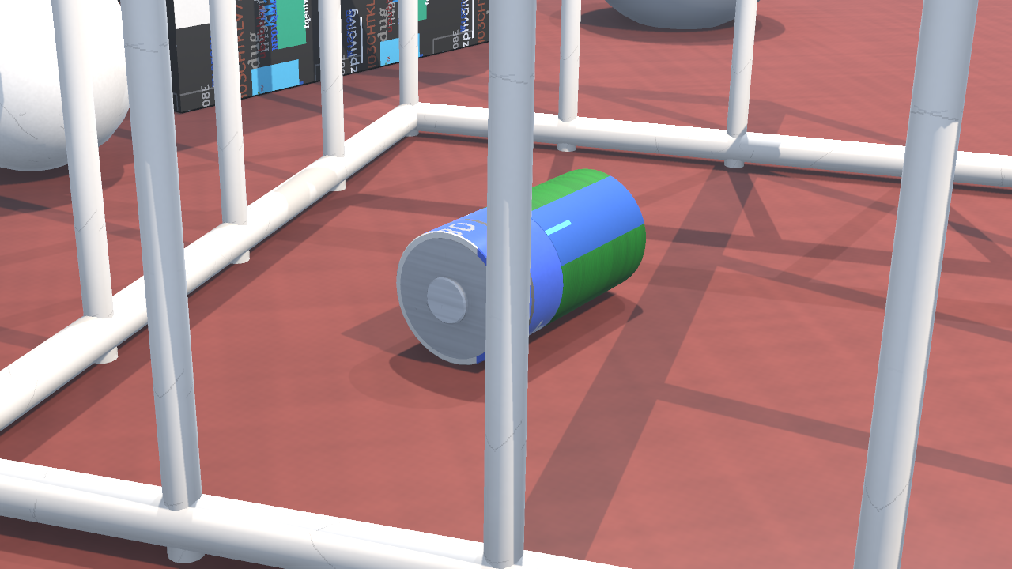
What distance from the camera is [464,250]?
0.254 meters

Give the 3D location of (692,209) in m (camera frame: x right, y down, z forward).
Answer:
(0.046, -0.019, 0.352)

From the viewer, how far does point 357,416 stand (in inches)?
9.61

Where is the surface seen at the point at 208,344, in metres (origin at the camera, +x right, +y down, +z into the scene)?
(-0.057, 0.011, 0.271)

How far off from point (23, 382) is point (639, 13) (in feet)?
1.206

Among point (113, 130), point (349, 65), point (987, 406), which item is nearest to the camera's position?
point (987, 406)

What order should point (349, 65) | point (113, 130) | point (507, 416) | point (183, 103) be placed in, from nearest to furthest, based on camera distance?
point (507, 416) → point (113, 130) → point (183, 103) → point (349, 65)

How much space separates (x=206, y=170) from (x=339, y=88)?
0.049 m

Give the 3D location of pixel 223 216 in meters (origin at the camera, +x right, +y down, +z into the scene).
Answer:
(-0.062, -0.015, 0.309)

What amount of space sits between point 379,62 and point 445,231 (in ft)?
0.805

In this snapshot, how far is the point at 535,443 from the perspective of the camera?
23.6 cm

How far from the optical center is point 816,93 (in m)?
0.466

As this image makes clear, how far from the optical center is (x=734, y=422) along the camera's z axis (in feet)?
0.801

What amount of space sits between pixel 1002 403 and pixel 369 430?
0.113m

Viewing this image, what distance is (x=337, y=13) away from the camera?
0.345 m

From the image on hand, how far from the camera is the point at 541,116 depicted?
398 mm

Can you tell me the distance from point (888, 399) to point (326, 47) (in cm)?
21.8

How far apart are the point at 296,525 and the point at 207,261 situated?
0.111 metres

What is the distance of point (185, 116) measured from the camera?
0.427 meters

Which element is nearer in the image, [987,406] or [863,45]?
[987,406]

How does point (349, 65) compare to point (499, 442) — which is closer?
point (499, 442)

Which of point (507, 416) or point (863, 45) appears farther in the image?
point (863, 45)

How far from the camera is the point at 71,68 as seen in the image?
0.794 ft
